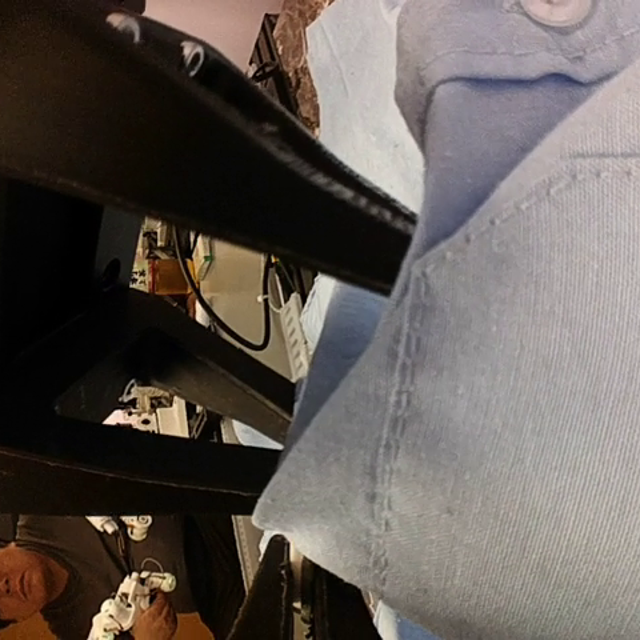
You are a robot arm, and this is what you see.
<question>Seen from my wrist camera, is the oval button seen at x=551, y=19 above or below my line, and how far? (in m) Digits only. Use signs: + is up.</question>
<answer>0.107</answer>
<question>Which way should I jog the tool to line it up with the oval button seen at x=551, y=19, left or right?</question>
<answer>right</answer>
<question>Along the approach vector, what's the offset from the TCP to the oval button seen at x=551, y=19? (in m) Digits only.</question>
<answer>0.007</answer>
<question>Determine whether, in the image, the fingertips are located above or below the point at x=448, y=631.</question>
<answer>above</answer>
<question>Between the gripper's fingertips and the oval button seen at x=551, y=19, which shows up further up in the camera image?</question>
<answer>the oval button seen at x=551, y=19</answer>
